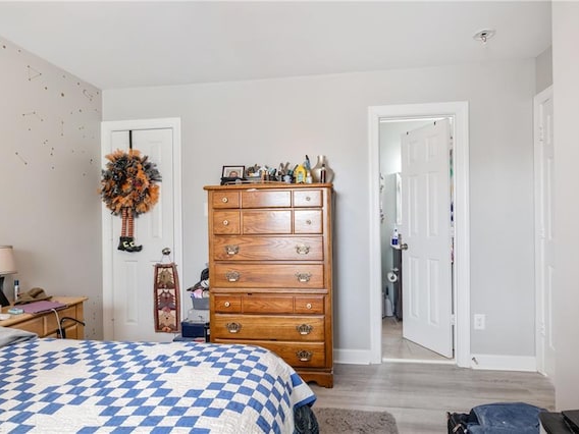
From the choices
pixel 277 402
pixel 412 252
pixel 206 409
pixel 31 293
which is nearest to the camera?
pixel 206 409

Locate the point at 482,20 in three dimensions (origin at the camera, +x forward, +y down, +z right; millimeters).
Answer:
(2170, -1195, 1177)

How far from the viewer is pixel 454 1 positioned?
6.47 ft

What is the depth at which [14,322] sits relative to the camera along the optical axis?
75.8 inches

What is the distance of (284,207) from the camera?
100 inches

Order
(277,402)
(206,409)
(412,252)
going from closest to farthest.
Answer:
(206,409), (277,402), (412,252)

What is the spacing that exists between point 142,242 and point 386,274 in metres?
2.78

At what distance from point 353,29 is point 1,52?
89.5 inches

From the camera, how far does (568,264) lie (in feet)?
4.40

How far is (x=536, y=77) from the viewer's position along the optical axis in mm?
2710

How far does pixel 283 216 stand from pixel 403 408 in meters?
1.46

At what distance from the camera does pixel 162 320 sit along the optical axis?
10.6 feet

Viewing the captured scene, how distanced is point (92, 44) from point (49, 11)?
391 mm

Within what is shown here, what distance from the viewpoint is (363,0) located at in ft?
6.40

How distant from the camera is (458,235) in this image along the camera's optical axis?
285 cm

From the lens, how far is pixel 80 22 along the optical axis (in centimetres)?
217

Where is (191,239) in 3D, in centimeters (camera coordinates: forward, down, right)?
(318, 20, -87)

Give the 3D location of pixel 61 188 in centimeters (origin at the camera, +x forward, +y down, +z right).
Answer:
(283, -22, -179)

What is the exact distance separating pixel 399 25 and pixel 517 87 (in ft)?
4.03

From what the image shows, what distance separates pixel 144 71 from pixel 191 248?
1.51 meters

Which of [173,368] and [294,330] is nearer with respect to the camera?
[173,368]

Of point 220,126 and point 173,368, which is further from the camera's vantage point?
point 220,126

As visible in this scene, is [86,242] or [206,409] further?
[86,242]
